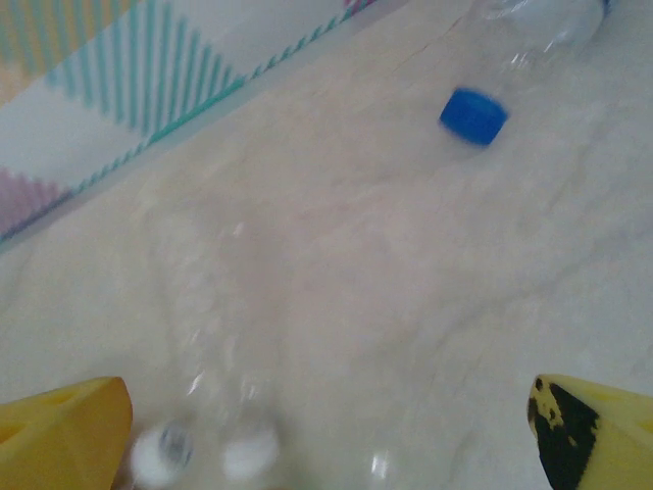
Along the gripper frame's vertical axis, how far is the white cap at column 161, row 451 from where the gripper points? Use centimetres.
down: 12.6 cm

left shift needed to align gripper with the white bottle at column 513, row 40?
no

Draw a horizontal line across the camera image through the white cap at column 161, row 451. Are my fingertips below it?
no

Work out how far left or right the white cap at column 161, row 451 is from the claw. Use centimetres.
left: 9.0 cm

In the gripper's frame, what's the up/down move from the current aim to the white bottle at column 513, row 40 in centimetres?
up: 7.8 cm

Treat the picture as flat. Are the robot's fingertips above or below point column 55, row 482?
above

